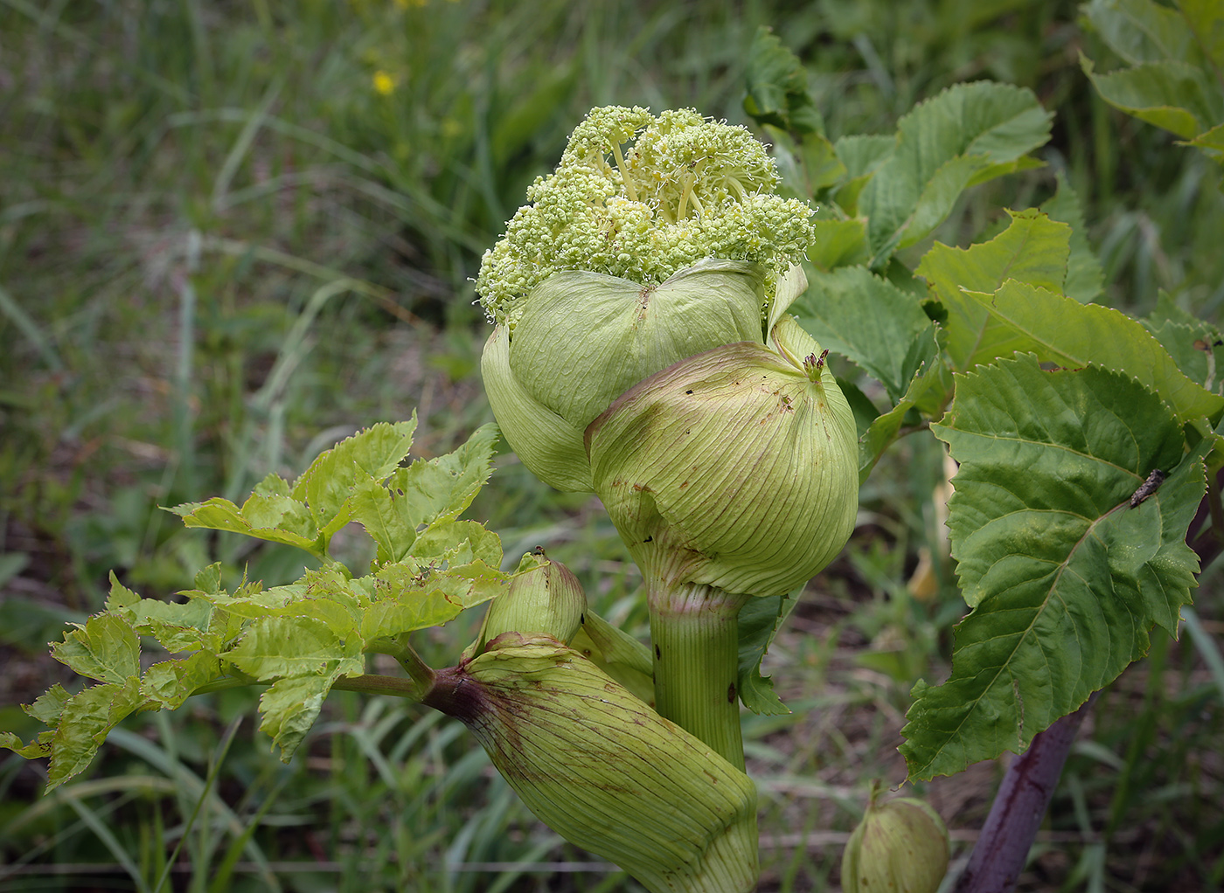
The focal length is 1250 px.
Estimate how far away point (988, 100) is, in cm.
49.2
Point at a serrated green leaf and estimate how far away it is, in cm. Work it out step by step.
Pixel: (1052, 550)
Endpoints: (989, 755), (1107, 373)
Span in the image = √((1107 - 989)² + (755 - 373)²) = 400 px
Actual span ≈ 11.5 cm
Distance = focal length · actual span / span in the image = 1250 · 11.5 / 400 = 35.9 cm
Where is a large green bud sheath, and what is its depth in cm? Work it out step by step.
Pixel: (731, 467)
Endpoints: (611, 515), (853, 418)
Span in the image = √((853 - 611)² + (515 - 418)²) = 261 px
Actual span ≈ 7.2 cm
Distance = focal length · actual span / span in the image = 1250 · 7.2 / 261 = 34.5 cm
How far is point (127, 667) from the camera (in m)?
0.341
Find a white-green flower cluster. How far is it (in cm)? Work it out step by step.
Pixel: (645, 205)
Endpoints: (486, 252), (777, 179)
Span in the image = √((777 - 486)² + (252 - 179)²) = 300 px
Actual span ≈ 8.9 cm
Distance = focal length · actual span / span in the image = 1250 · 8.9 / 300 = 37.1 cm
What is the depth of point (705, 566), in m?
0.356
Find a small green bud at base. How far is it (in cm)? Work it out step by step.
Pixel: (536, 602)
Endpoints: (480, 632), (579, 583)
Span in the image = √((579 - 480)² + (632 - 583)²) = 110 px
Actual span ≈ 3.3 cm
Distance = focal length · actual span / span in the image = 1250 · 3.3 / 110 = 37.5 cm
